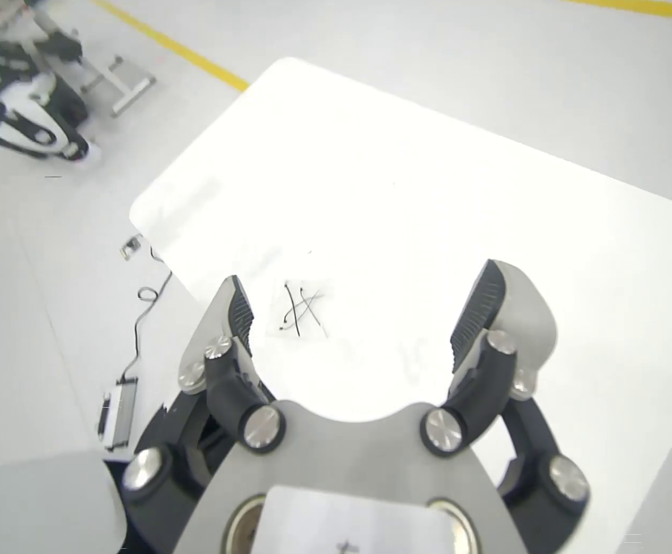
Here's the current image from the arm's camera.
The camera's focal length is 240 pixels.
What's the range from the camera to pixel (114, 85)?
approx. 2.16 m
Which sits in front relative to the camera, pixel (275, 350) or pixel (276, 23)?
pixel (275, 350)
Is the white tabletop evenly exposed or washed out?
The tabletop is very bright and looks washed out.
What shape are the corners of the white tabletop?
Rounded
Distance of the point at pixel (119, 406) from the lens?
approx. 1.24 m
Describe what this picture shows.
An open two-fingered robot gripper is held over a white table with a few thin dark strands on it, with a pale floor and some equipment in the background.
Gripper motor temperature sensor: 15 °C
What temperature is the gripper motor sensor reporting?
The gripper motor sensor reports 15 °C.
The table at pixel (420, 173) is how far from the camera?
approx. 0.42 m
